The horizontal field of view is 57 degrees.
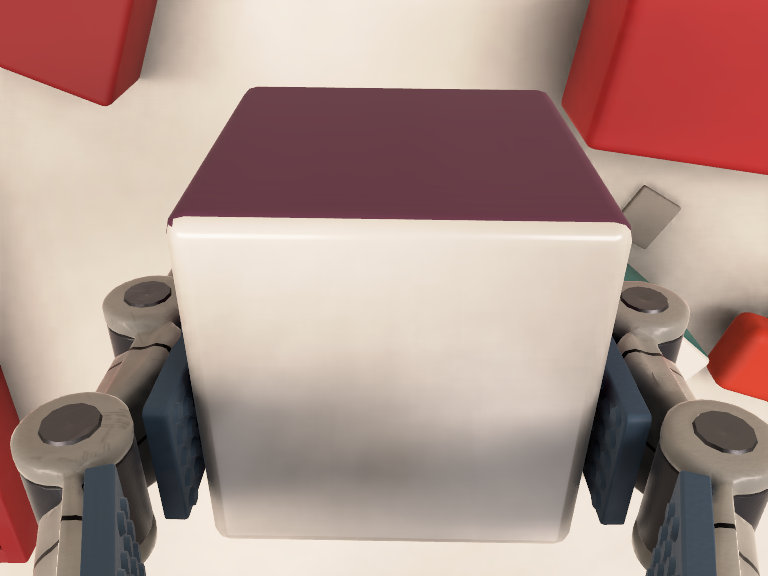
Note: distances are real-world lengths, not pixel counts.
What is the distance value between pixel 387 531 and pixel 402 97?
76 millimetres

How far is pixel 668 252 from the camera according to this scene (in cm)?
32.6

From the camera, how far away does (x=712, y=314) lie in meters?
0.344

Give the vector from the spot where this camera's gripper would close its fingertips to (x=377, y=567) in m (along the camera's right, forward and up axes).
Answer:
(-0.006, 0.306, -0.171)

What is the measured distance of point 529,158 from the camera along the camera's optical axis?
0.105 metres

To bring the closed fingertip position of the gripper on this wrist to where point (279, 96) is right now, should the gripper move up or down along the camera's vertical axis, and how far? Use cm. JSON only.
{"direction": "up", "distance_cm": 3.9}

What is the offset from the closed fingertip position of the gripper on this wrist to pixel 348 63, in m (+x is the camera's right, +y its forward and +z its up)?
(-0.016, 0.144, 0.093)

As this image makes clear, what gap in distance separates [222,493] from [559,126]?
8.0 centimetres

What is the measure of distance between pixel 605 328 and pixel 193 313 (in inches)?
2.15

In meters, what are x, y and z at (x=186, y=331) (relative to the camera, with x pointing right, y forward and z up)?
(-0.027, 0.096, -0.006)

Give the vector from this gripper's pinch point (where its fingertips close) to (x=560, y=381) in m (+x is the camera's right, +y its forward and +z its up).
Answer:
(0.022, -0.041, -0.009)

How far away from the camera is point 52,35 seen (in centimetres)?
24.2

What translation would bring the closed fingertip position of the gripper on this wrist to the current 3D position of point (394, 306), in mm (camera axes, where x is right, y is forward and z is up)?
(-1, -47, 1)

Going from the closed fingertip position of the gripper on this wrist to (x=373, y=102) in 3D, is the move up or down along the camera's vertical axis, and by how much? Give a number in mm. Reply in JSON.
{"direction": "up", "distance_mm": 37}

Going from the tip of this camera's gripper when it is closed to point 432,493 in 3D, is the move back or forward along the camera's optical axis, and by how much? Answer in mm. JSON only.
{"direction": "back", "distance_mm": 29}

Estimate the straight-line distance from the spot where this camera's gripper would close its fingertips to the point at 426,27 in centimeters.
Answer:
17.2

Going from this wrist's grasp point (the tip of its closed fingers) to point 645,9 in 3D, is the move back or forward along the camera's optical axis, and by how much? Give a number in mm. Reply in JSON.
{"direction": "forward", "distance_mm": 84}

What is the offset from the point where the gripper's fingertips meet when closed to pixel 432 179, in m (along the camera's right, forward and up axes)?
(0.005, -0.042, 0.019)

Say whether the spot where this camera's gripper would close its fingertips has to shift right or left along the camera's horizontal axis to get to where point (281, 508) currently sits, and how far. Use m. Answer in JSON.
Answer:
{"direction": "left", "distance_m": 0.018}

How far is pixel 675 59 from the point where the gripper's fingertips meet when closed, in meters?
0.153
